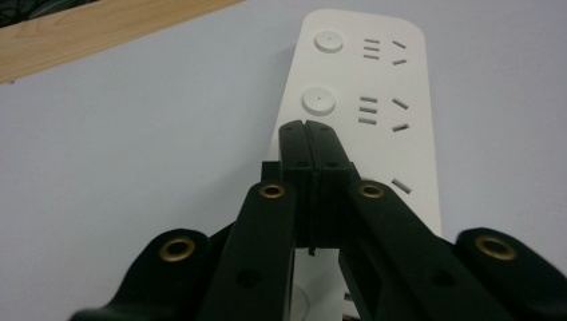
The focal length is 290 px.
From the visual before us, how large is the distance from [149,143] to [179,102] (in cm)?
3.2

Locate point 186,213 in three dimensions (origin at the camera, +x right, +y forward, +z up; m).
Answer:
(-0.046, 0.137, -0.025)

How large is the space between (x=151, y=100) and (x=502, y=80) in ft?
0.733

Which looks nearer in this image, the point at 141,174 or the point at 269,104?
the point at 141,174

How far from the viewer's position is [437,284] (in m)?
0.052

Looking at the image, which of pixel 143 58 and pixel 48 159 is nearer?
pixel 48 159

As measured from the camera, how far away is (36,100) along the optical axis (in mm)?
171

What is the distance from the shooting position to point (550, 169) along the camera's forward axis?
15.5cm

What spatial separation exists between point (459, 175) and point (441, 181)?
0.011 metres

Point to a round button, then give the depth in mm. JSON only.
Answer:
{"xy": [318, 102], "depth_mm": 129}

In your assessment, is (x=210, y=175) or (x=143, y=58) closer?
(x=210, y=175)

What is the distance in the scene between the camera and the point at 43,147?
0.508 feet

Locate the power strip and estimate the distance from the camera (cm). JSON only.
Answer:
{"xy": [395, 100], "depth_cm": 13.2}

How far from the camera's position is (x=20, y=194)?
0.141 m

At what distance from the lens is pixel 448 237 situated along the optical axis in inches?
5.32

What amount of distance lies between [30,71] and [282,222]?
24.8 cm

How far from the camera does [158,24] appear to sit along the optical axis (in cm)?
23.8

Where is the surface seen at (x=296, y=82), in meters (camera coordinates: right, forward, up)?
(0.006, 0.138, 0.037)

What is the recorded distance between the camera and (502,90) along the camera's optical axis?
184mm
